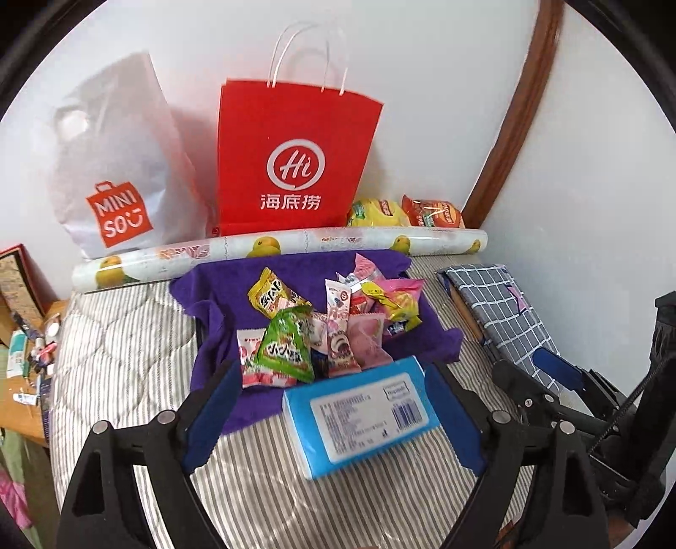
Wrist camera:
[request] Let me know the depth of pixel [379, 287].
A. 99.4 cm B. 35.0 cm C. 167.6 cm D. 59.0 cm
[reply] B
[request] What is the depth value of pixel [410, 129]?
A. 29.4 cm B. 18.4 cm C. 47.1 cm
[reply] C
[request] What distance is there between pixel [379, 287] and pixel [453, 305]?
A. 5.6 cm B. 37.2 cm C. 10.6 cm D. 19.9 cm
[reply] D
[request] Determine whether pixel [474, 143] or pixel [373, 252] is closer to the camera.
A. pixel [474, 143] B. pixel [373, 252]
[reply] B
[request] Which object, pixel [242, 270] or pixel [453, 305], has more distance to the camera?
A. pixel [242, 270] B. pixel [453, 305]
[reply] B
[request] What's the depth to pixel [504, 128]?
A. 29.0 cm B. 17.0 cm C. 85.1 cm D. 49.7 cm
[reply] D
